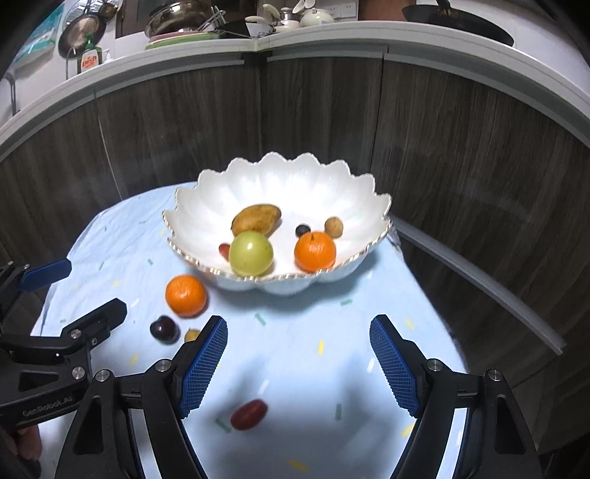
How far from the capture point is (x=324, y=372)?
175 mm

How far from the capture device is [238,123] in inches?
23.44

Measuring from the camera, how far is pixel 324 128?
0.478 m

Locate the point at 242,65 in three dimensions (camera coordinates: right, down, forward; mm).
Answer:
(-145, -482, 493)

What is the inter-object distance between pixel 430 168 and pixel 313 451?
42.3cm

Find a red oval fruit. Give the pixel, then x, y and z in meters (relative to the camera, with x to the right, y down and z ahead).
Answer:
(249, 414), at (-0.035, 0.130, 0.135)

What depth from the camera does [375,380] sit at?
0.164m

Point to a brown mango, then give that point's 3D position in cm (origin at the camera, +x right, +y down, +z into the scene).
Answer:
(256, 219), at (-4.7, -2.4, 28.1)

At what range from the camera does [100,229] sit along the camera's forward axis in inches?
13.24

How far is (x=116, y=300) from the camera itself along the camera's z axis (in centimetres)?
11.1

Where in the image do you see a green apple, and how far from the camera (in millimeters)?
[251,253], 230 millimeters

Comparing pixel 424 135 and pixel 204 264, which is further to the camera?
pixel 424 135

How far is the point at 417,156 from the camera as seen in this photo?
0.350 metres

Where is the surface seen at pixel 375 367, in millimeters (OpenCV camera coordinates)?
(71, 113, 175)

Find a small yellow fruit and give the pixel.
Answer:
(191, 335)

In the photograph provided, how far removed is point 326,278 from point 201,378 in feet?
0.488

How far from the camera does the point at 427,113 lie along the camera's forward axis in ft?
0.967

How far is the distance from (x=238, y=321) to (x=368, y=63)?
0.463 meters

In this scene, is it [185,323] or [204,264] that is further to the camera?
[204,264]

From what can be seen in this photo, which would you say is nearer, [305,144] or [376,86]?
[376,86]

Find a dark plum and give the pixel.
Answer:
(164, 328)

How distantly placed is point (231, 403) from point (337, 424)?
8.9 centimetres

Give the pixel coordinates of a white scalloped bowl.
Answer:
(204, 219)
